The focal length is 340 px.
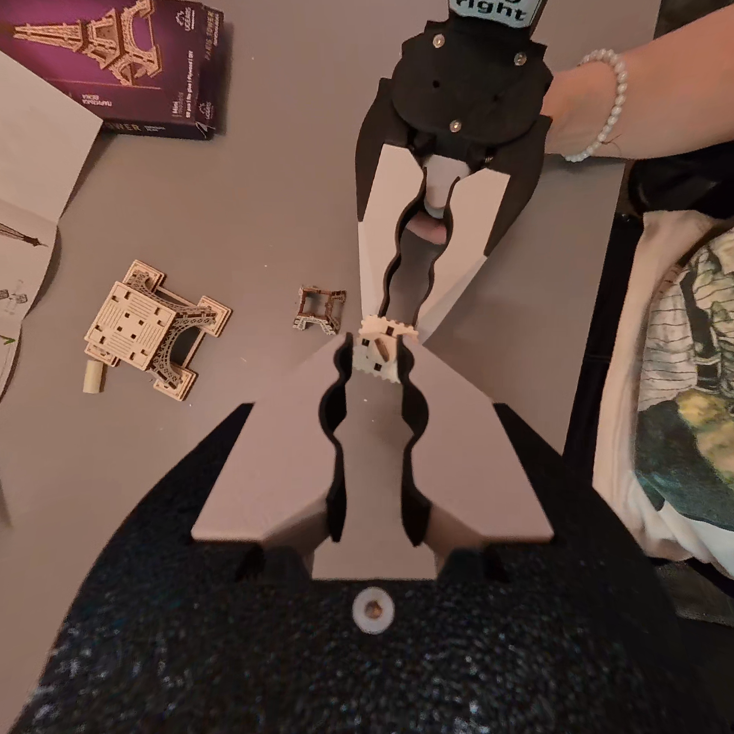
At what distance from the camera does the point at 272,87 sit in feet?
0.943

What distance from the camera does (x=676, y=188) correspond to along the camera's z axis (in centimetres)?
101.9

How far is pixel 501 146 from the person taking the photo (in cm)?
17.2

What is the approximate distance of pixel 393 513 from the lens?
0.944ft

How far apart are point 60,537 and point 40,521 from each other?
0.067 ft

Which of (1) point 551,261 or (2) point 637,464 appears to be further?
(2) point 637,464

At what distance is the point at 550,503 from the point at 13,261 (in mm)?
365

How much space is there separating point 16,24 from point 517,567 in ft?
1.471

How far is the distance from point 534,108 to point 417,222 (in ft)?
0.287

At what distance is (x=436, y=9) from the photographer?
0.291m

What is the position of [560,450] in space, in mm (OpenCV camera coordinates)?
(167, 73, 291)

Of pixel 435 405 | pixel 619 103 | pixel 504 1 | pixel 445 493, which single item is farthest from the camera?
pixel 619 103

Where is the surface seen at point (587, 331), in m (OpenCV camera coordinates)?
(0.192, -0.030, 0.293)

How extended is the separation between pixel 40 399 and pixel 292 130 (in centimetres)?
29.5

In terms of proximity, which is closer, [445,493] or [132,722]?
[132,722]

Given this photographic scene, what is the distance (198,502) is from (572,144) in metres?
0.324

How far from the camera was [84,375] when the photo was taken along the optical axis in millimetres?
282

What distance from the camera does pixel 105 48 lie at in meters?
0.266

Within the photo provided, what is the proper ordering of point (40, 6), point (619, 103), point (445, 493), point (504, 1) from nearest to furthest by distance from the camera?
1. point (445, 493)
2. point (504, 1)
3. point (619, 103)
4. point (40, 6)

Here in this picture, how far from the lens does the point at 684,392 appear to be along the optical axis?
0.293m

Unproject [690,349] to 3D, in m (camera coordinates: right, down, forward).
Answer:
(0.282, -0.014, 0.292)

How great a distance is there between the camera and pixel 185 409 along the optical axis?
11.17 inches

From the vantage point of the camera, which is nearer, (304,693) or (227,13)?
(304,693)
